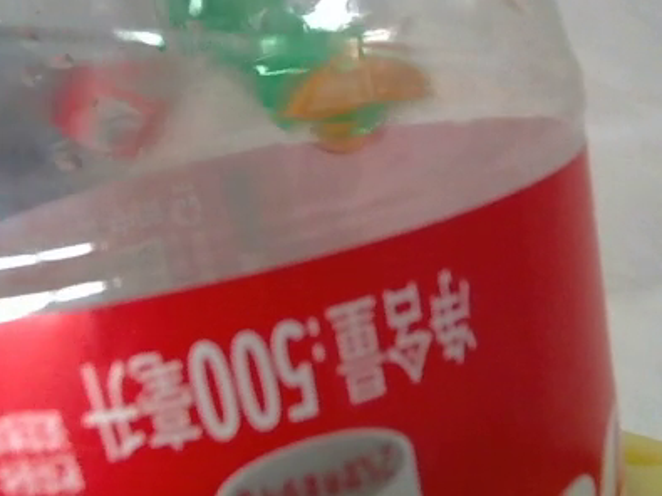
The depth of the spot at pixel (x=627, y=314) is twenty-seven centimetres.
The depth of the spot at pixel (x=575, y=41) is thirty centimetres.
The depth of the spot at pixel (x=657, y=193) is twenty-seven centimetres.
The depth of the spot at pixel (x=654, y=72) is twenty-eight centimetres.
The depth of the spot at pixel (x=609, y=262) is twenty-eight centimetres.
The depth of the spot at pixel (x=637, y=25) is twenty-nine centimetres.
